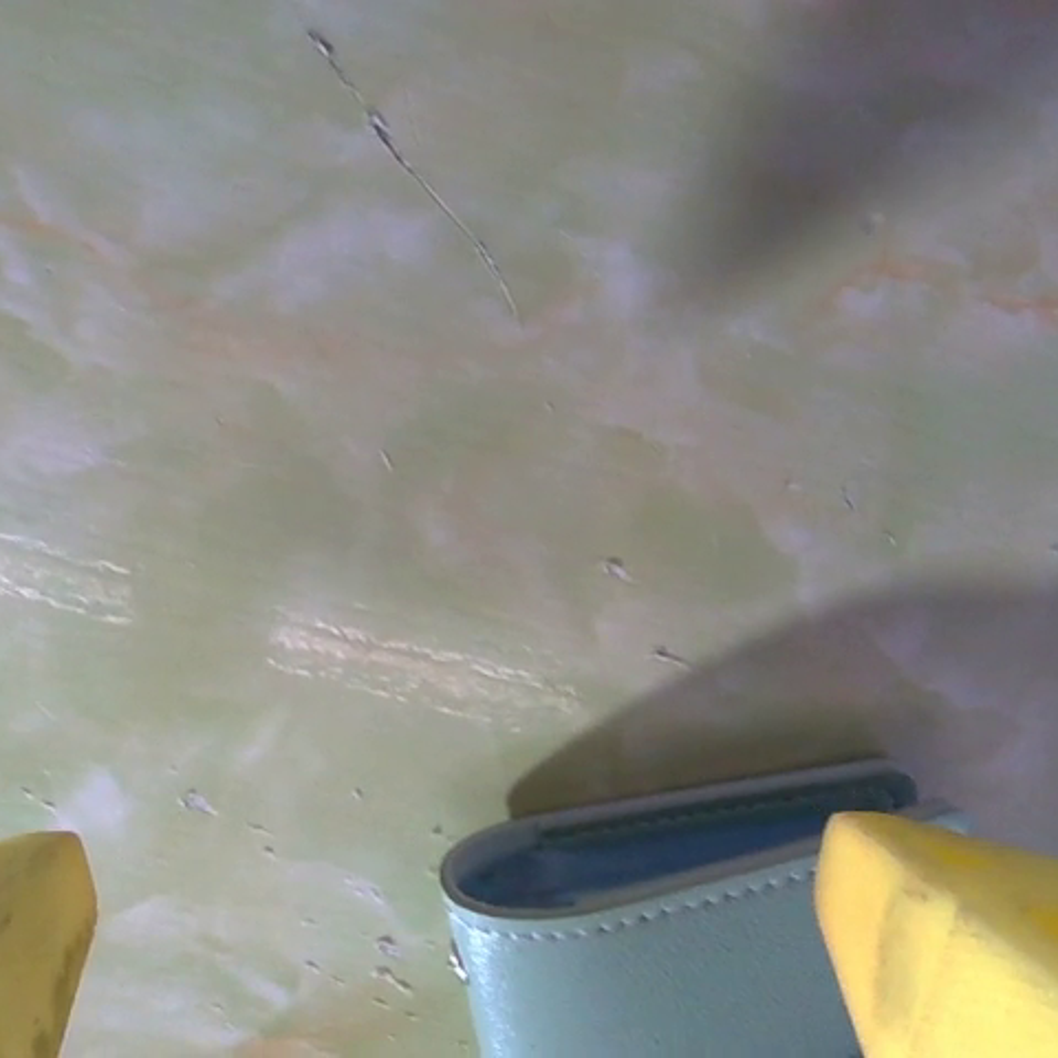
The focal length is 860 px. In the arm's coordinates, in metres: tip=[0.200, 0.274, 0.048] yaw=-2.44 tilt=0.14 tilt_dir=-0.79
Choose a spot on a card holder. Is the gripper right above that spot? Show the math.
Card holder: at (635, 926)
Going straight down, the gripper lands at: (454, 700)
Offset right in the picture ≈ 0.024 m
Offset up in the picture ≈ -0.024 m
Picture right, in the arm's axes = (cos(yaw), sin(yaw)) = (cos(-2.44), sin(-2.44)) = (-0.764, -0.645)
Picture up, in the arm's axes = (-sin(yaw), cos(yaw)) = (0.645, -0.764)
Move = offset right * picture right + offset up * picture up = 0.024 * (-0.764, -0.645) + (-0.024) * (0.645, -0.764) = (-0.034, 0.003) m
New position = tip + move = (0.200, 0.274) + (-0.034, 0.003) = (0.166, 0.277) m
Length of the move = sqrt((-0.034)^2 + 0.003^2) = 0.034 m
Lined up (within 0.02 m)? 0.034 >= 0.02, so no
